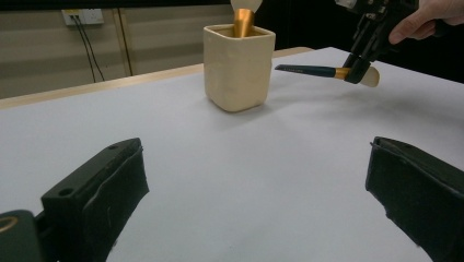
the makeup brush @ (337, 73) camera depth = 37.8 cm
width of the cream square cup @ (238, 57) in scene = 9.7 cm
the makeup brush @ (337, 73) to the cream square cup @ (238, 57) straight line = 17.8 cm
the cream square cup @ (238, 57) depth value = 30.0 cm
